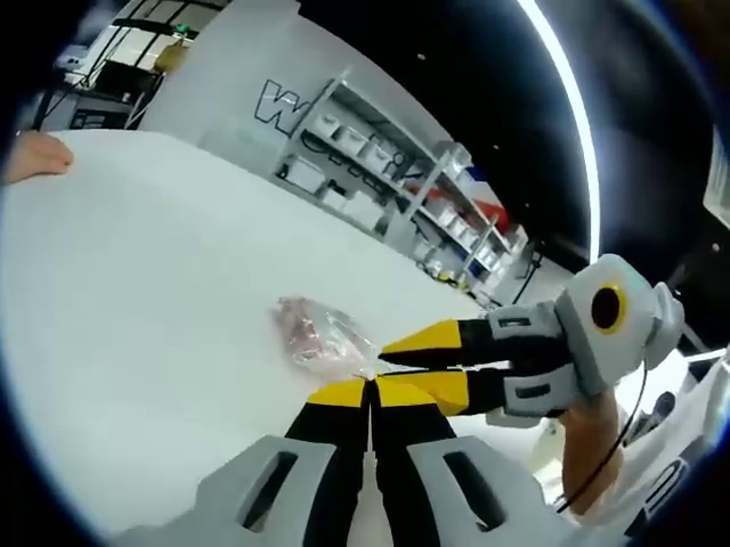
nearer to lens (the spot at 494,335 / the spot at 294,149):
the spot at 494,335
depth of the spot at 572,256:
14.7 feet
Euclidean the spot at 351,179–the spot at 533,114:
10.5 feet
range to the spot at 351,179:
13.0 feet
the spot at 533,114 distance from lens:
7.4 feet
